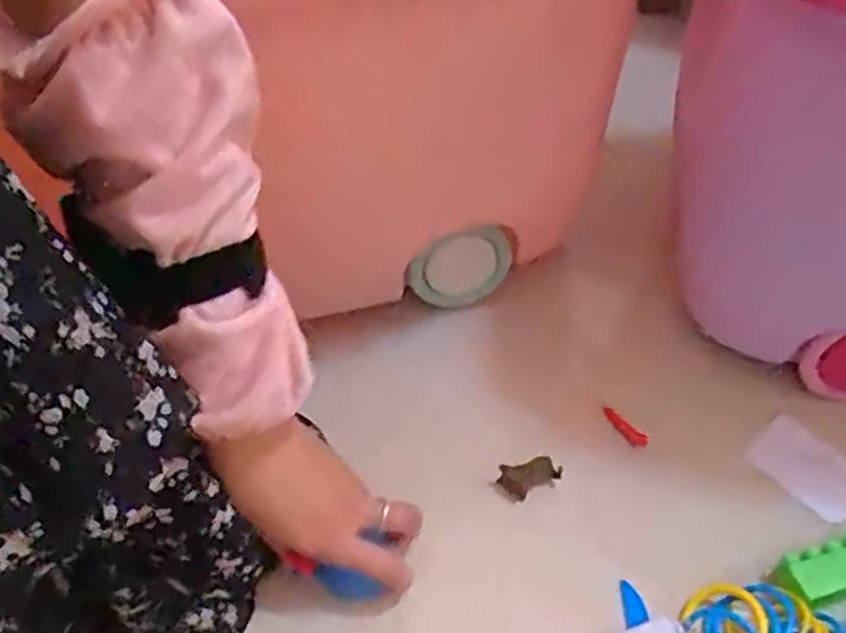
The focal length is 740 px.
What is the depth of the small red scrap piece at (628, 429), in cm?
54.1
